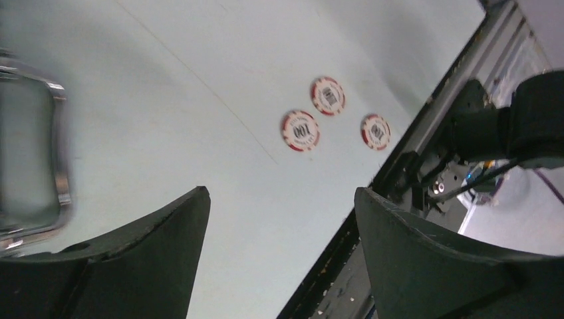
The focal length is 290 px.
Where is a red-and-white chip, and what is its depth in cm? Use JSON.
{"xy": [300, 127], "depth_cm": 28.1}
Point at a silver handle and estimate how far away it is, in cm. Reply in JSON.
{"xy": [20, 235], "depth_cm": 16.7}
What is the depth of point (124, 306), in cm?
7.1
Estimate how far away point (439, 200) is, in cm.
33.9
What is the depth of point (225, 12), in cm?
26.2
